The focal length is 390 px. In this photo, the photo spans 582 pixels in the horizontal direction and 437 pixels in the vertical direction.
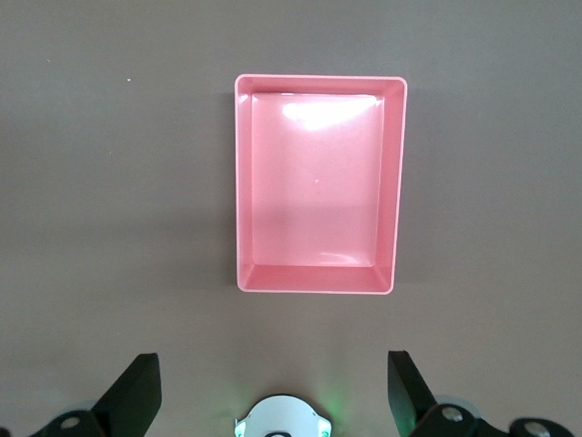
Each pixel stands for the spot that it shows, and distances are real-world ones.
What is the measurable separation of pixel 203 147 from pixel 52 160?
0.26 meters

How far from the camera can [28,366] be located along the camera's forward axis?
75.7 cm

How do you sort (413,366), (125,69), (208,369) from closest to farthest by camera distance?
(413,366)
(125,69)
(208,369)

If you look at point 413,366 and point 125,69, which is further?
point 125,69

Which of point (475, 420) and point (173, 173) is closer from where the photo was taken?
point (475, 420)

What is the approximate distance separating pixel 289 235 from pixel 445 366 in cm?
39.3

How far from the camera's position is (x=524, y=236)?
0.67m

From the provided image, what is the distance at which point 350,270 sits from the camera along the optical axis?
2.220 feet

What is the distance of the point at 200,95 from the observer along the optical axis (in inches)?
25.08

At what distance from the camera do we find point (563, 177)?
0.64 meters

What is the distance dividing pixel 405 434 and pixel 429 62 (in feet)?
2.02

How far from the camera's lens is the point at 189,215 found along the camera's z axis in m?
0.68

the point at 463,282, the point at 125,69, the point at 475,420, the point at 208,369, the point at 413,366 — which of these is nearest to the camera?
the point at 475,420

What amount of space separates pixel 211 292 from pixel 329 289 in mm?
233

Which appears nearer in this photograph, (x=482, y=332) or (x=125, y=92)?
(x=125, y=92)

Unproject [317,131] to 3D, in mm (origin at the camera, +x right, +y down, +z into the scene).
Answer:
(45, -145, 643)

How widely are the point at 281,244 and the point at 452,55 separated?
1.381 ft

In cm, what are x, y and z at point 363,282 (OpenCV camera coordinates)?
(12.0, 10.5, 63.2)

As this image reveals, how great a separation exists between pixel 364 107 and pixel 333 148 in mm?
83

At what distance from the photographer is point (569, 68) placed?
60.7 cm

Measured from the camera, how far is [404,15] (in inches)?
23.63

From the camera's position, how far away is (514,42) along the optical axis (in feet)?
1.98

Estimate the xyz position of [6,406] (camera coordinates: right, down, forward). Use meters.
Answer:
(-0.567, 0.374, 0.778)
